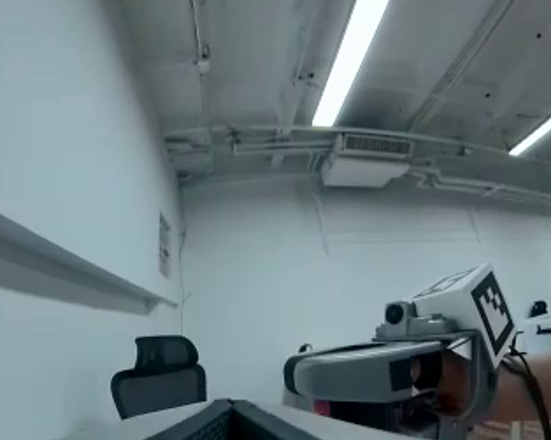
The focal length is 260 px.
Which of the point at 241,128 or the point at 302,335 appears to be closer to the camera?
the point at 241,128

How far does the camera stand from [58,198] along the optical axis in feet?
2.41

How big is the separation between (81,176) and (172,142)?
1.76 m

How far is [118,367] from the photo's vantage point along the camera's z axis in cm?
125.4

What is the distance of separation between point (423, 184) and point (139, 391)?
147.74 inches

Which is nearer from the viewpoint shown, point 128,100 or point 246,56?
point 128,100

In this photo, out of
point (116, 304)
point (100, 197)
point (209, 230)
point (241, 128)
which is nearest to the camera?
point (100, 197)

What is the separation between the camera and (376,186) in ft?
11.33

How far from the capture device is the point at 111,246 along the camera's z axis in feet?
3.70

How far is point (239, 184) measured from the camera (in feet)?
10.76

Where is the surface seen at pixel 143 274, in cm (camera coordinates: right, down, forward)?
(-84.8, 33.3, 154.4)

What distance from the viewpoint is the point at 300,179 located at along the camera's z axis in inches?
135.91

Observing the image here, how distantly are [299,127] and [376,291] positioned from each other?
6.594 feet

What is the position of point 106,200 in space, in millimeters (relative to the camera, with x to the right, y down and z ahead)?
(-798, -120, 1126)

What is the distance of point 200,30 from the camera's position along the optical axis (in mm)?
1543

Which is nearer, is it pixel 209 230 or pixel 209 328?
pixel 209 328

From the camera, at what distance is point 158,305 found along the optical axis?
2.05 m

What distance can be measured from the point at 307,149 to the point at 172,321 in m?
2.34

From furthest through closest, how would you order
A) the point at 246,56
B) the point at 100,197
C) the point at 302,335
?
the point at 302,335
the point at 246,56
the point at 100,197

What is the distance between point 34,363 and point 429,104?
12.405ft

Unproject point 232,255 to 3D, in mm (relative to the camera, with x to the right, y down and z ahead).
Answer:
(-474, 385, 2916)

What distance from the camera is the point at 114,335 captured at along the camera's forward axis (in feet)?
4.23

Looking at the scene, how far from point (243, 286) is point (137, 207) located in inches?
61.38
